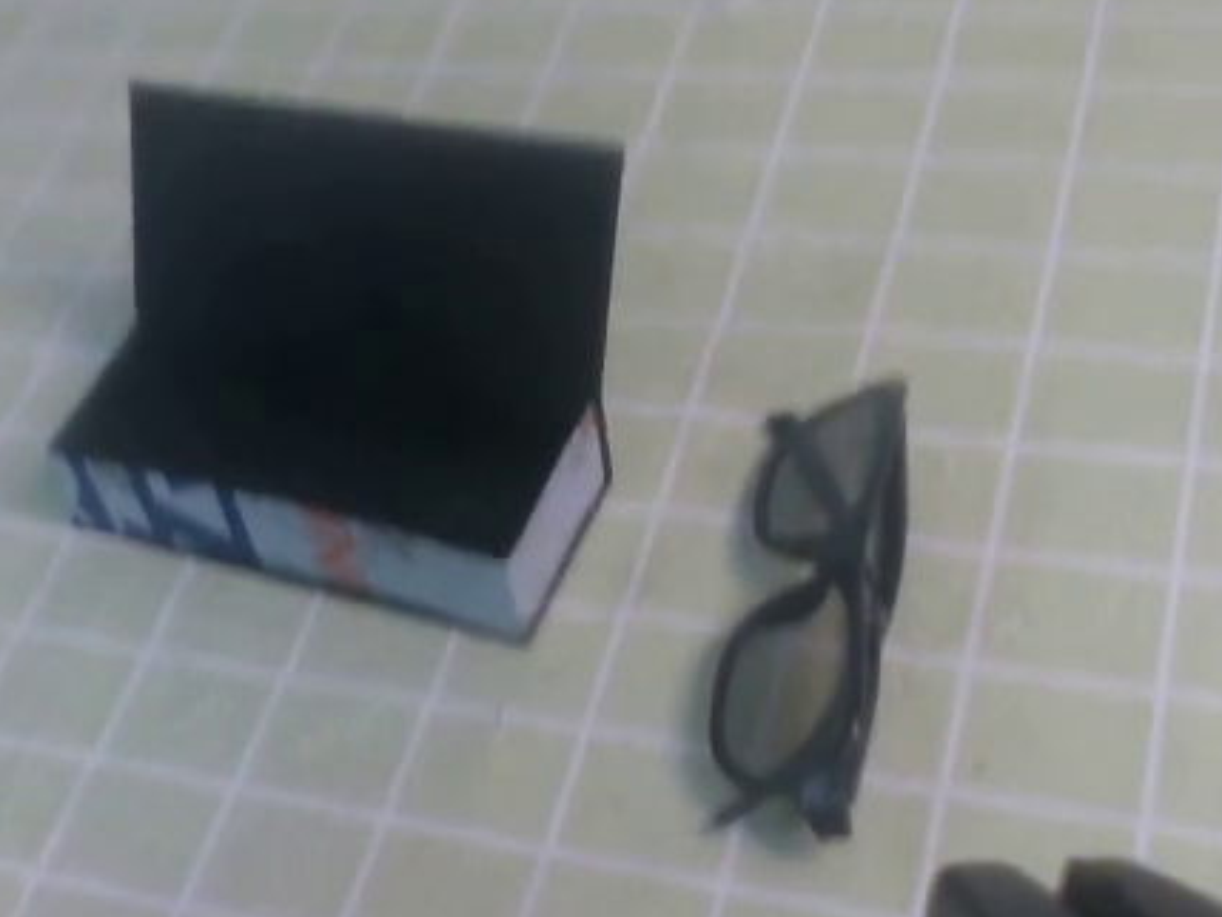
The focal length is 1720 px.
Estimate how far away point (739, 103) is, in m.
0.622
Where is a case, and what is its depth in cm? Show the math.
Pixel: (346, 283)
Edges: (304, 584), (406, 122)
Size in the image = √((406 - 304)² + (584 - 122)²) = 473 px
True size ≈ 13.9 cm
Distance from the camera = focal length · true size / size in the image = 1720 · 13.9 / 473 = 50.5 cm
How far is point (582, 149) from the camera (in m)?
0.469
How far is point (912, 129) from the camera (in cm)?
59.5
